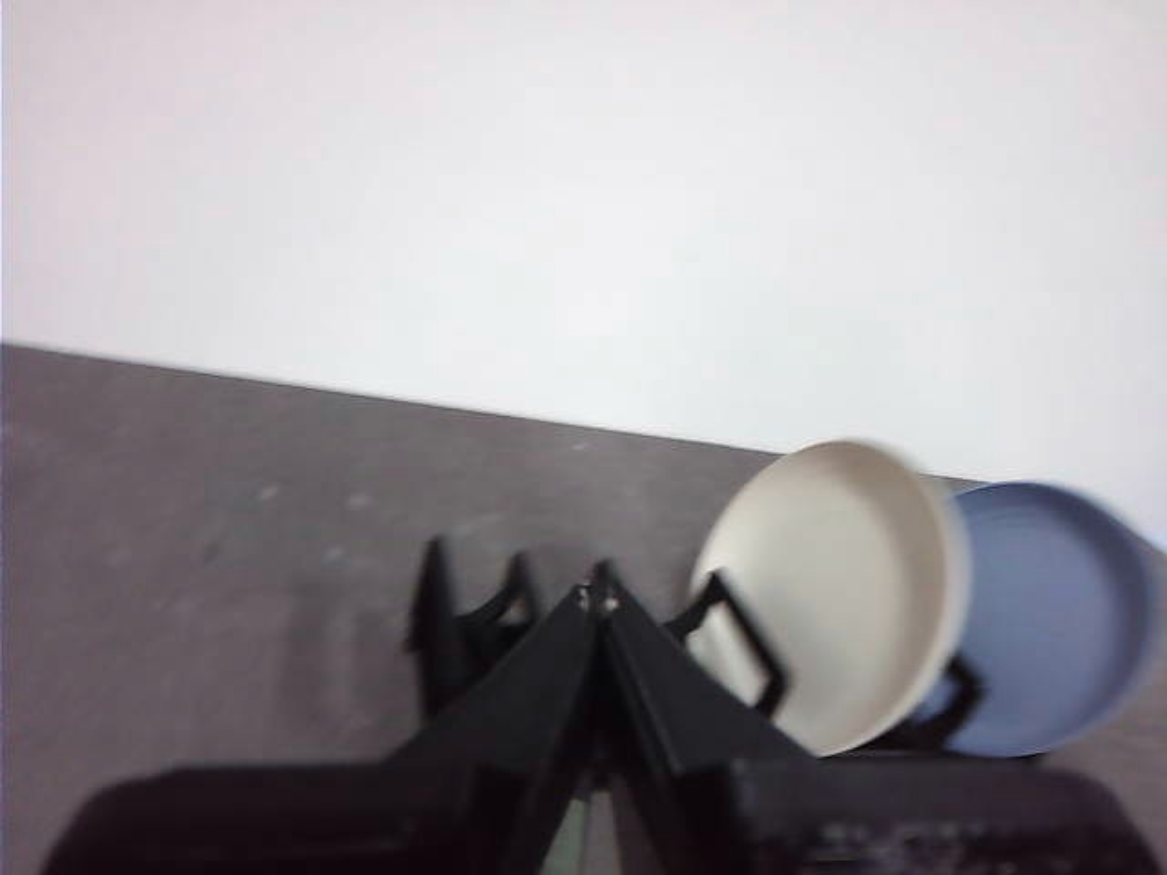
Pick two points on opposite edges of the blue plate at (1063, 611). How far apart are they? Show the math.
True span: about 17.7 cm
Edges: (1050, 748), (1060, 490)
Apparent span = sqrt((1060 - 1050)^2 + (748 - 490)^2) = 258 px
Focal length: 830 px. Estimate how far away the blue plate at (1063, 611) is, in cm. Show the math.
Distance from the camera = focal length * true span / apparent span = 830 * 17.7 / 258 = 56.9 cm
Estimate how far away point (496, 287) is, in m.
0.779
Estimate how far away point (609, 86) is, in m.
0.717
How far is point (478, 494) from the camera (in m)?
0.690
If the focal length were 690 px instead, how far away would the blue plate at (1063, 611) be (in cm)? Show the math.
Distance from the camera = focal length * true span / apparent span = 690 * 17.7 / 258 = 47.3 cm
